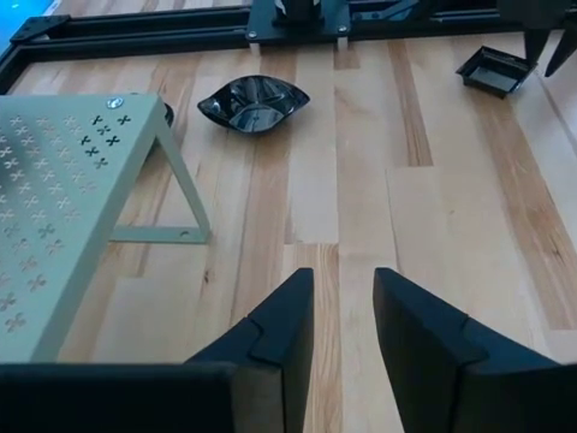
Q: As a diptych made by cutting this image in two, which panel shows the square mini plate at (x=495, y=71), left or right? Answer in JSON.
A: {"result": "right"}
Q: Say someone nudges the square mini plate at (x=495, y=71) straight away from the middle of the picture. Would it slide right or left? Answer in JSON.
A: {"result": "right"}
